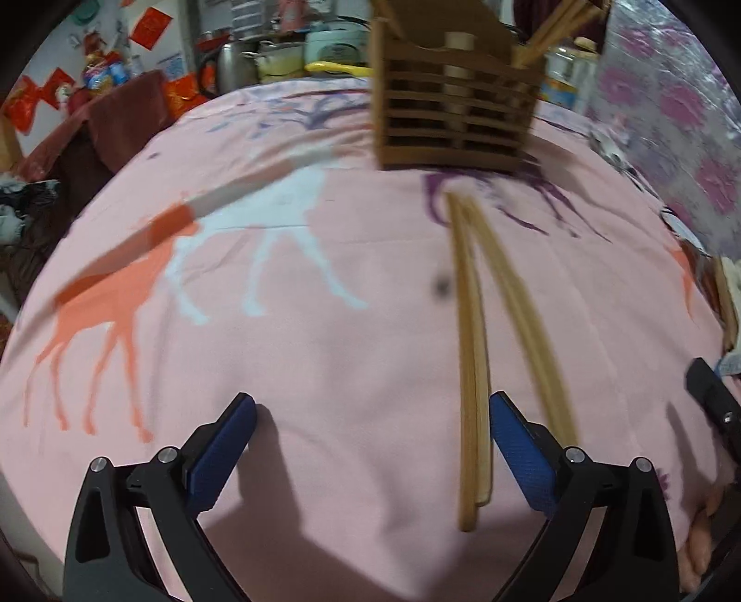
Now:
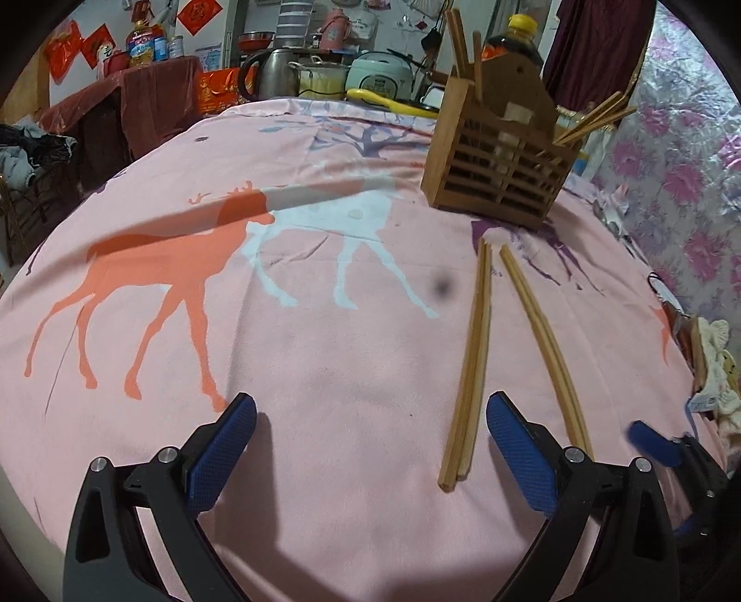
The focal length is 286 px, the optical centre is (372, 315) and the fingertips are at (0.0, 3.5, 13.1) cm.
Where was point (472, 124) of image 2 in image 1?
[399, 64]
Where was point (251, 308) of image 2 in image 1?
[169, 333]
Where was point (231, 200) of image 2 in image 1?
[159, 220]
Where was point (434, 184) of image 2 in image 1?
[379, 142]
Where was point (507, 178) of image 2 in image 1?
[464, 118]
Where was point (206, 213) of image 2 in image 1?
[141, 239]
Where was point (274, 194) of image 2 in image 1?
[199, 200]
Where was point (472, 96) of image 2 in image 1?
[390, 33]
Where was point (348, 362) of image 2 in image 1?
[251, 380]
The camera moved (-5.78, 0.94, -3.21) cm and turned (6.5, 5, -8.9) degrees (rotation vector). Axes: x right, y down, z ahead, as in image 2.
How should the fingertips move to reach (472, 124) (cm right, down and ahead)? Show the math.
Match in image 1: (399, 64)
Lens distortion: too large to triangulate
Estimated depth ≈ 20.2 cm
Right of the camera ≈ 9.0 cm
Down from the camera ≈ -17.1 cm
Offset = (right, down, depth) - fingertips = (9.0, -17.1, 20.2) - (0.0, 3.5, 13.1) = (9.0, -20.6, 7.1) cm
Would the fingertips close on that exact spot? no
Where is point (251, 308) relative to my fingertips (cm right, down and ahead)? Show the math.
Match in image 1: (169, 333)
Lens distortion: too large to triangulate
Estimated depth ≈ 15.2 cm
Right of the camera ≈ -6.9 cm
Down from the camera ≈ -0.4 cm
Offset = (right, down, depth) - fingertips = (-6.9, -0.4, 15.2) - (0.0, 3.5, 13.1) = (-6.9, -3.9, 2.1) cm
Would the fingertips close on that exact spot? no
